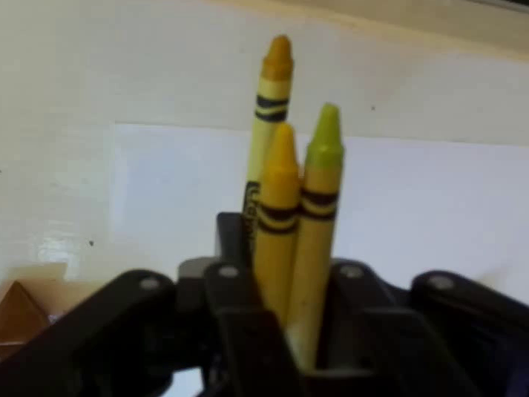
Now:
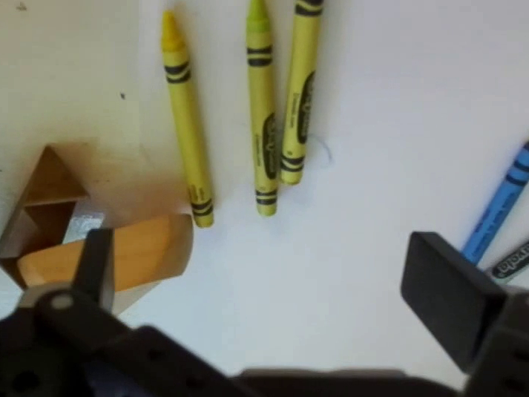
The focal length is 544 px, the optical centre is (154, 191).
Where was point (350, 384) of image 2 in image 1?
on the gripper
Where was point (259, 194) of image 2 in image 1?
hidden
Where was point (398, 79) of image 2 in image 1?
[351, 238]
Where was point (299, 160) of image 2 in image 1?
hidden
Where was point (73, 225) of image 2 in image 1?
hidden
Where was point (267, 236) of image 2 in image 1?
hidden
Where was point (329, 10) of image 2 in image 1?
hidden
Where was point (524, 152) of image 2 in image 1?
hidden
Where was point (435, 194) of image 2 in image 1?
hidden
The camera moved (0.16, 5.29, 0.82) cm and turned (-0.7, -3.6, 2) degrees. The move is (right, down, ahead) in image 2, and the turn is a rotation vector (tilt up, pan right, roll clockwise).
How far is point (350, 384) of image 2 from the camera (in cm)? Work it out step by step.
Same point in image 1: it moves with the camera, so can't triangulate
Depth by eye: about 9.4 cm
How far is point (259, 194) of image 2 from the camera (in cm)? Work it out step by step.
Same point in image 1: hidden, so can't triangulate
Depth by eye: about 22.2 cm
